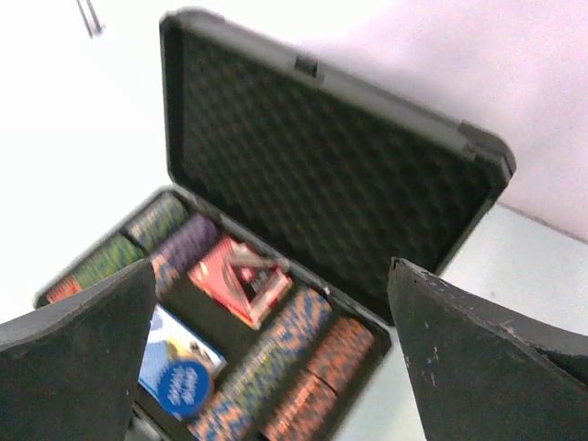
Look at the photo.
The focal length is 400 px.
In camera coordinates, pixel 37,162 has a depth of 59cm.
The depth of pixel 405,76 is 53cm.
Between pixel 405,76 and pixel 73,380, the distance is 53cm.
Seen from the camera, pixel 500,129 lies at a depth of 50cm.
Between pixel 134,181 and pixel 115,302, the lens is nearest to pixel 115,302.
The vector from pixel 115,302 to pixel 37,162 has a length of 60cm.
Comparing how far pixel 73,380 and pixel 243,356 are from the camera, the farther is pixel 243,356.
